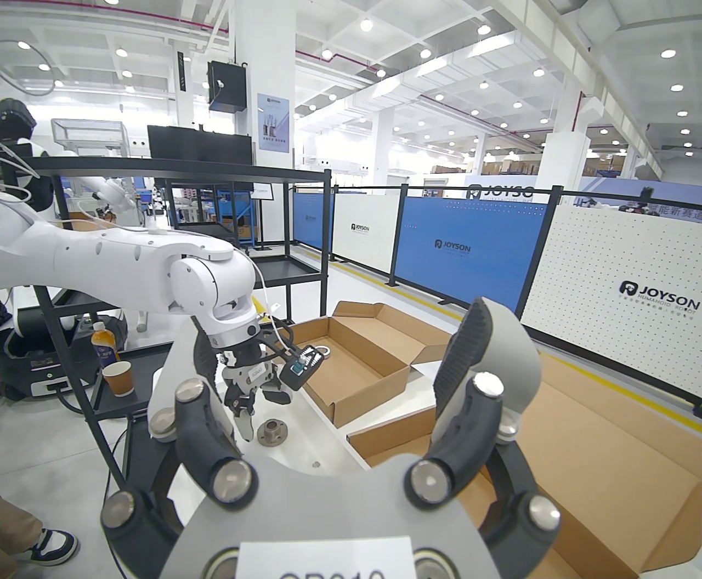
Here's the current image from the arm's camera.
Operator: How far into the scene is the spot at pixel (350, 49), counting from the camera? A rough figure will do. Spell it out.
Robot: twelve feet
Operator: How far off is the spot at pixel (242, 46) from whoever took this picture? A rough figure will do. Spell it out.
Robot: five feet
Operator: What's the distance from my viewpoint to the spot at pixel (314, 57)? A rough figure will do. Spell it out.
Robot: thirteen feet
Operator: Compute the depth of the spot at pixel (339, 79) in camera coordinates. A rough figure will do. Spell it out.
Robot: fourteen feet
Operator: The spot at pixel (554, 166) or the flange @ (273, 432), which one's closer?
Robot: the flange @ (273, 432)
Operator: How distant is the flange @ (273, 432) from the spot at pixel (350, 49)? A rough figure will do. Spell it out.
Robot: fifteen feet
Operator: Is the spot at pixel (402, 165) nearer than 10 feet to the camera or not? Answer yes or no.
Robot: no
